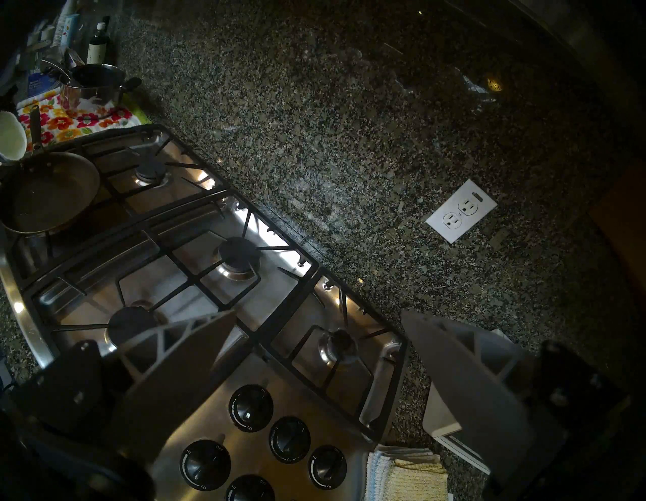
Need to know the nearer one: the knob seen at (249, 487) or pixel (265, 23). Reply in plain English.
I'd say the knob seen at (249, 487).
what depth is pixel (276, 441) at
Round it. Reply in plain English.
It's roughly 33 cm from the lens.
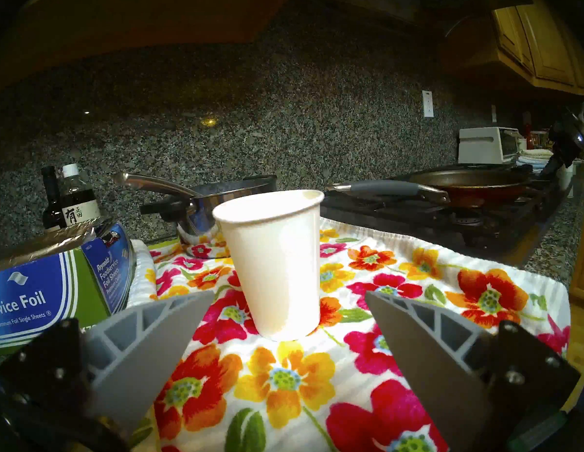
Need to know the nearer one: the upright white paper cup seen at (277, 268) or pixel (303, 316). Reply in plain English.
I'd say the upright white paper cup seen at (277, 268).
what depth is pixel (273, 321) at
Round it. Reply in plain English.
It's roughly 18 cm from the lens.
